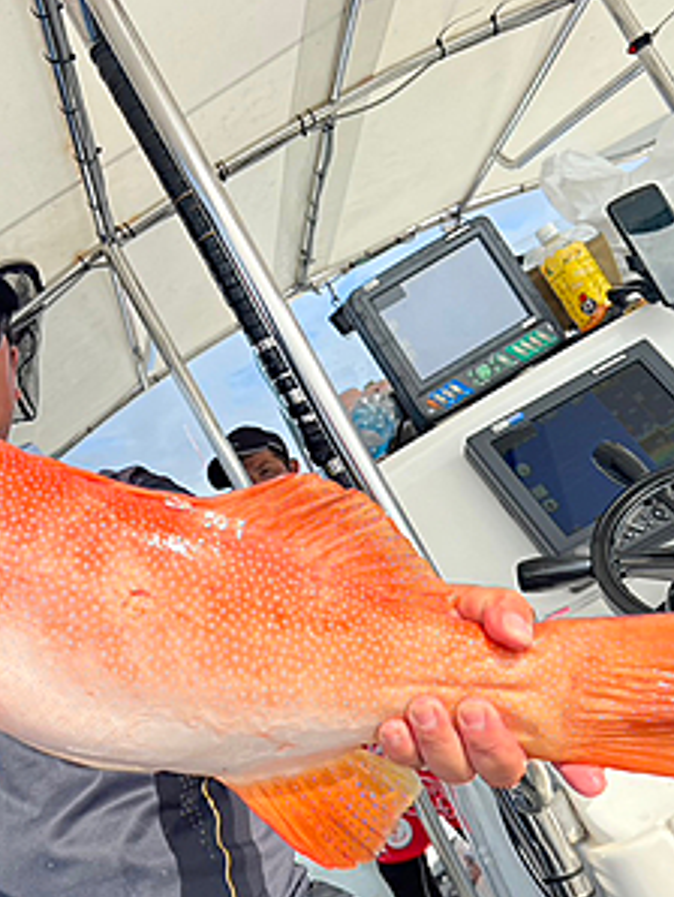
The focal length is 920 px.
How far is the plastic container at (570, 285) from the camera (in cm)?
117.4
